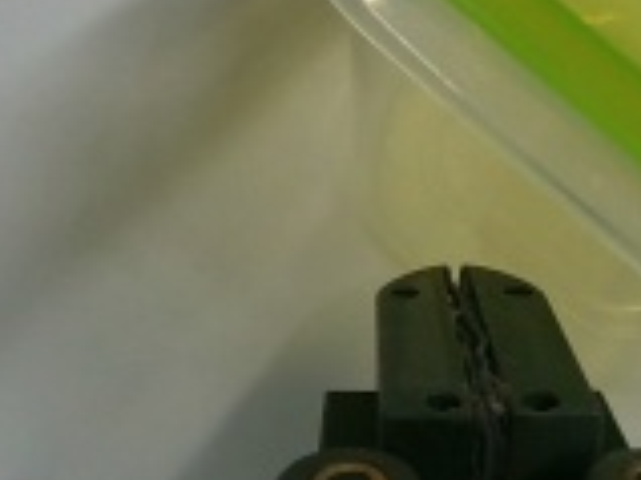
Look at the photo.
Give me the range from the camera to point 251,389.
(1) 5 cm
(2) 11 cm
2

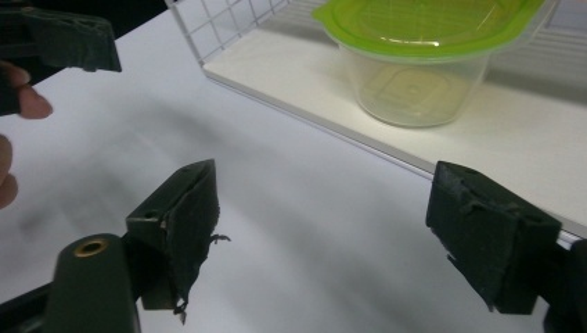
Give me the range from the camera to point 328,221.
(1) 17 cm
(2) 9 cm
(3) 5 cm
(4) 2 cm
1

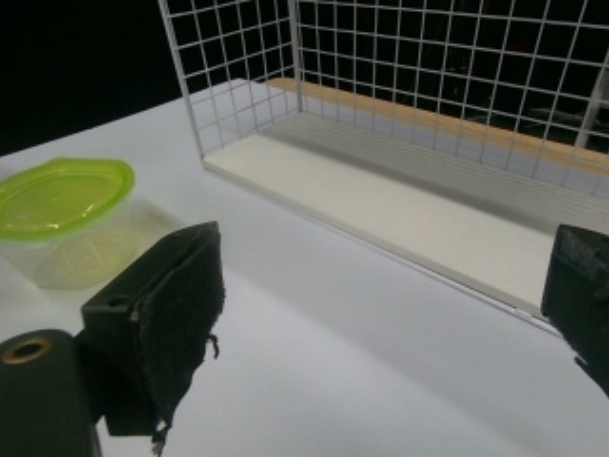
Give me the range from the camera to point 391,423.
(1) 5 cm
(2) 11 cm
(3) 21 cm
(4) 42 cm
3

